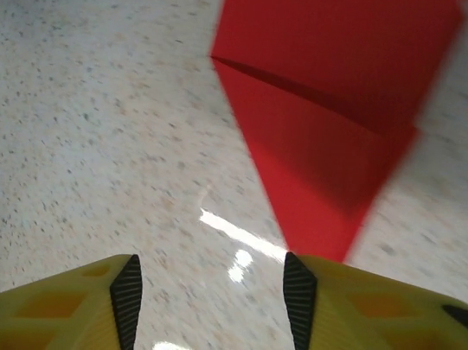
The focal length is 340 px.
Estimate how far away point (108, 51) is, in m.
0.197
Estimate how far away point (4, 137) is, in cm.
25.0
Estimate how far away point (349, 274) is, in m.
0.076
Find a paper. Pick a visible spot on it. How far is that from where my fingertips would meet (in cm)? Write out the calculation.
Where the fingertips would meet: at (213, 271), depth ~ 9.3 cm
Paper: at (336, 65), depth ~ 14.2 cm
Forward = object depth - fingertip depth = 14.2 - 9.3 = 4.9 cm
Right of the fingertips ~ 5.3 cm
Down from the fingertips ~ -6.9 cm
Total distance = sqrt(forward**2 + right**2 + down**2) = sqrt(4.9**2 + 5.3**2 + (-6.9)**2) = 10.0 cm
